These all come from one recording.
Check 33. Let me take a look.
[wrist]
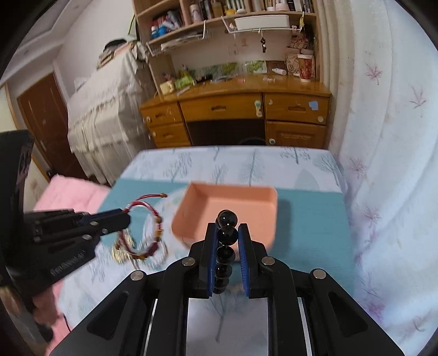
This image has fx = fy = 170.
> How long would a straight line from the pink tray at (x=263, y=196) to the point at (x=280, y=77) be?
Just about 93.1 cm.
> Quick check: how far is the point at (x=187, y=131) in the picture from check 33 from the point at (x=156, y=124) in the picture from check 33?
24.8 cm or so.
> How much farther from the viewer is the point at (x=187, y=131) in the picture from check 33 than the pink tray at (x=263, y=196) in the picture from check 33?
70.0 cm behind.
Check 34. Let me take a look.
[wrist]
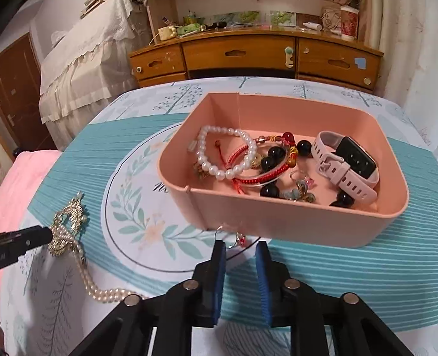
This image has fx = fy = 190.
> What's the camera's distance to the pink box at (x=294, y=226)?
Roughly 10.8 cm.
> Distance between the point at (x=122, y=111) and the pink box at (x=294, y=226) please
Around 38.5 cm, point to point.
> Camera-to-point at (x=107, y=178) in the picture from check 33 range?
Maybe 148.7 cm.
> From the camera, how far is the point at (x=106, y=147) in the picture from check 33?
Maybe 121.6 cm.
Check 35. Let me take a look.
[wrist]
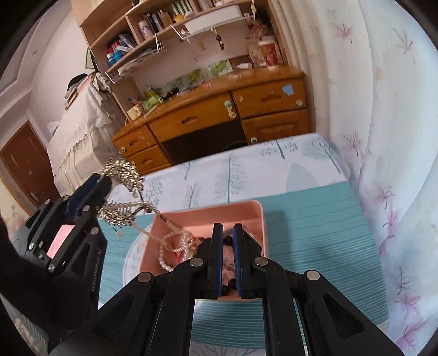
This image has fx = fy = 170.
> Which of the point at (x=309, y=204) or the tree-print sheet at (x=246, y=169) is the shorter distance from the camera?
That would be the point at (x=309, y=204).
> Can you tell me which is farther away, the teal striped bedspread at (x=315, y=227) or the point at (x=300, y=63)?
Looks like the point at (x=300, y=63).
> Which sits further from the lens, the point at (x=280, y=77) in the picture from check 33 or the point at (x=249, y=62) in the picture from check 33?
The point at (x=249, y=62) in the picture from check 33.
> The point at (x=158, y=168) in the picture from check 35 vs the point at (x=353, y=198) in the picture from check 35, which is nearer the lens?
The point at (x=353, y=198) in the picture from check 35.
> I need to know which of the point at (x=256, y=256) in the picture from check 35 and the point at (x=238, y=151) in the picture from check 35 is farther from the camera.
The point at (x=238, y=151) in the picture from check 35 is the more distant one.
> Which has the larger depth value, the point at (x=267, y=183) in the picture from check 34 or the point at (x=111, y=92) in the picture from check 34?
That's the point at (x=111, y=92) in the picture from check 34.
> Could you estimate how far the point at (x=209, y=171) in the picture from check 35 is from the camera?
39.4 cm from the camera.
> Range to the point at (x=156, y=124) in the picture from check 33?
It's roughly 104.4 cm from the lens.
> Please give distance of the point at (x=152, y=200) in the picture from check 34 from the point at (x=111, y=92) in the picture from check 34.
Best guess: 108.5 cm.
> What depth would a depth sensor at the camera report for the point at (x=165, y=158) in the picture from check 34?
About 13.7 cm.
